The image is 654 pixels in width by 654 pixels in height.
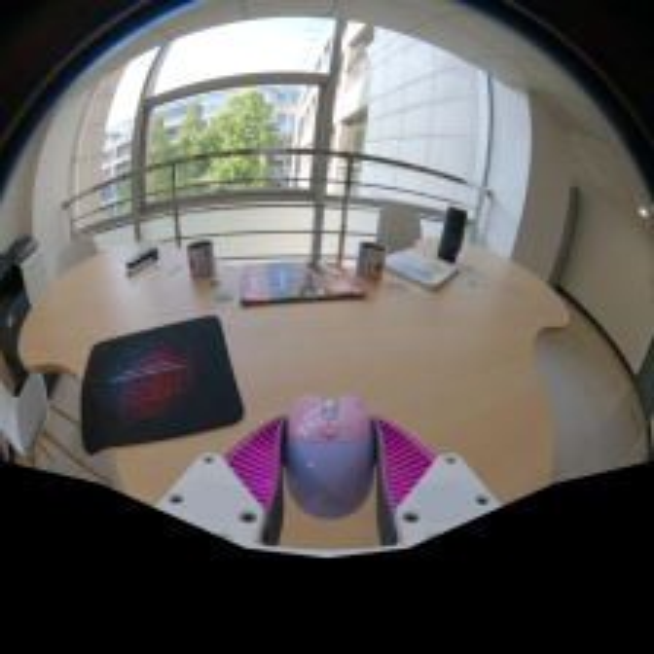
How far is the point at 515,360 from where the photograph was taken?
43.3 cm

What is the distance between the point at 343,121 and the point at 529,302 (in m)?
1.754

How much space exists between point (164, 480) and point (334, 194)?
1953 mm

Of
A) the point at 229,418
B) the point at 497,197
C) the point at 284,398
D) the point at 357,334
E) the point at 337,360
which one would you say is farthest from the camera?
the point at 497,197

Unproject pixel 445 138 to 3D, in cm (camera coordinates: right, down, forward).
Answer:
(124.9, -199.0, 192.0)

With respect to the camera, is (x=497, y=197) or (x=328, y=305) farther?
(x=497, y=197)

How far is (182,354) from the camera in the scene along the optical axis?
36.8 centimetres

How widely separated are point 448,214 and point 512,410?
73.1 cm

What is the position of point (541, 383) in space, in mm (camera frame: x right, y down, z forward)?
(445, 120, 375)

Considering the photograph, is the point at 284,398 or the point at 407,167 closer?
the point at 284,398

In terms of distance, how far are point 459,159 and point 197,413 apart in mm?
2934

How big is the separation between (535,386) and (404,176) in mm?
1929

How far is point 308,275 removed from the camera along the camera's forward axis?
0.623m

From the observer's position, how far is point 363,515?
0.209 m

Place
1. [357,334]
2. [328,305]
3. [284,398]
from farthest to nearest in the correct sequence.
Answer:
[328,305]
[357,334]
[284,398]

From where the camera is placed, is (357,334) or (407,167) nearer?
(357,334)

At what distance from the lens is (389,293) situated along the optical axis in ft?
1.975

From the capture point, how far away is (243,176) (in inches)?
61.96

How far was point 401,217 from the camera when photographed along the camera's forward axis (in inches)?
59.43

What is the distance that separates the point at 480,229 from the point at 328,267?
6.953 feet

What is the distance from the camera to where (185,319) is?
44.8 cm

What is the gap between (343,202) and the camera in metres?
1.770

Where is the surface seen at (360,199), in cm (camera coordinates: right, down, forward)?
(25.9, -98.7, 181.9)
